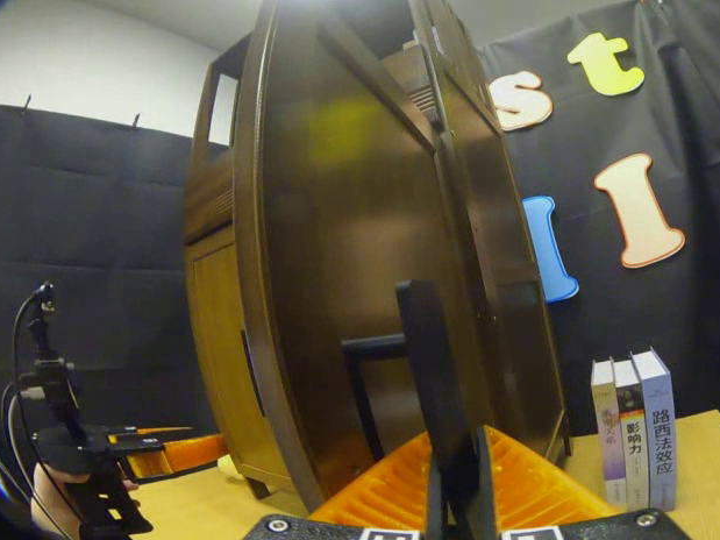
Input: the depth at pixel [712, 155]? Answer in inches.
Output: Close to 19.9 inches.
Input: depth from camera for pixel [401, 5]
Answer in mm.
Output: Looks like 633 millimeters.
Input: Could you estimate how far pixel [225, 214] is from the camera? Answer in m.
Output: About 0.604 meters from the camera.
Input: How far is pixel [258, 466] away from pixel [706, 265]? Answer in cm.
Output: About 100.9 centimeters.
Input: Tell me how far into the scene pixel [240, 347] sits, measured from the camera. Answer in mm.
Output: 569 millimeters, roughly.
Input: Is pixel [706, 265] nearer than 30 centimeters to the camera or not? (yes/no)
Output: No.
